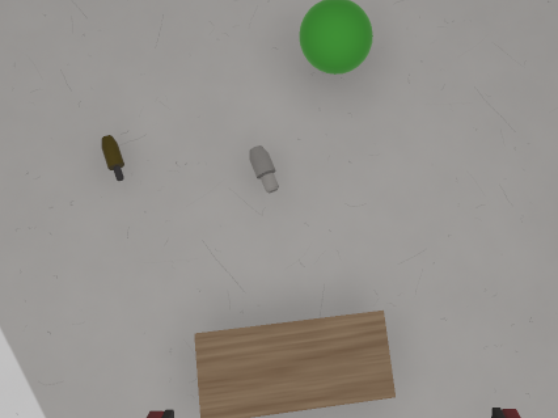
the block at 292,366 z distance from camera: 14.7 inches
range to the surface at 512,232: 17.3 inches
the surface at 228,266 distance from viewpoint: 17.0 inches
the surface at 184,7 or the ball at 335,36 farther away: the surface at 184,7
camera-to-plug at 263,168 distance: 17.0 inches
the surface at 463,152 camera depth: 17.8 inches
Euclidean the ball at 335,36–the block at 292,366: 9.2 inches
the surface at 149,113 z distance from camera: 18.0 inches
